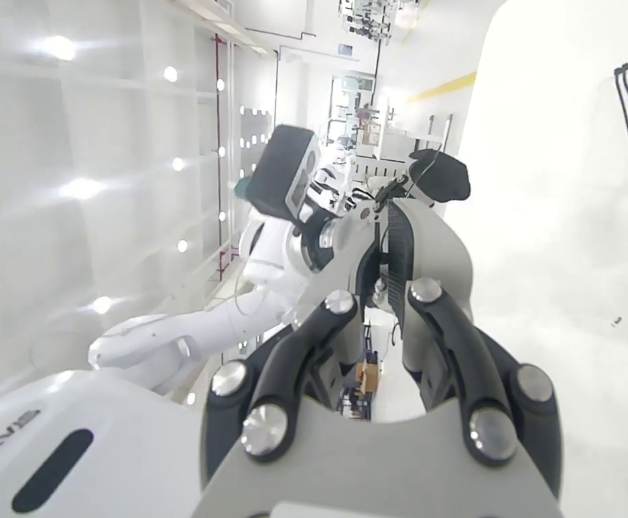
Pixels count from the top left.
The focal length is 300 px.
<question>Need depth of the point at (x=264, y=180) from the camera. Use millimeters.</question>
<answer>214 millimeters</answer>
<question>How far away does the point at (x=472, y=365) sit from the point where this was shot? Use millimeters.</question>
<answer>66 millimeters</answer>
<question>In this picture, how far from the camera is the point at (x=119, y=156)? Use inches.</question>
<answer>198.4 inches</answer>
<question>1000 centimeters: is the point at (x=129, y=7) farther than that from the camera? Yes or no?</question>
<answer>no</answer>
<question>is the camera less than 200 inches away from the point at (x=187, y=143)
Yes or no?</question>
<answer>no</answer>
